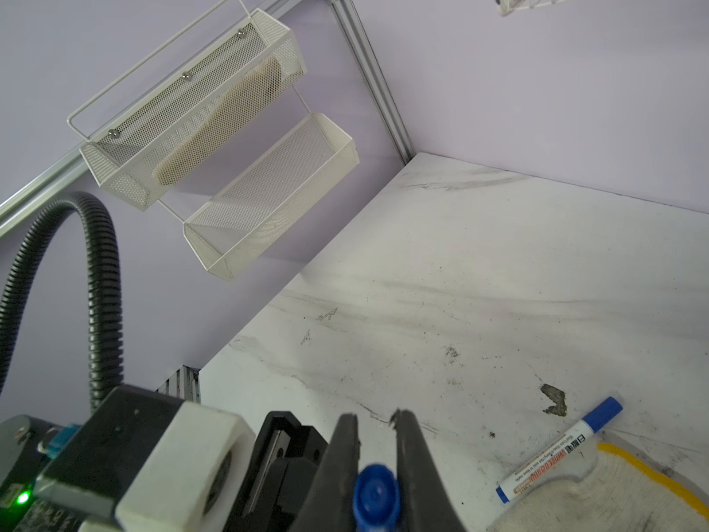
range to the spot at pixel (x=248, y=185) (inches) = 23.5
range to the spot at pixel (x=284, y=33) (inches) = 16.3
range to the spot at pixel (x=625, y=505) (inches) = 9.0
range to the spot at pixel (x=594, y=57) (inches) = 12.0
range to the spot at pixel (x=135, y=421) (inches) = 3.9
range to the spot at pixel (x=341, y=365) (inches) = 18.8
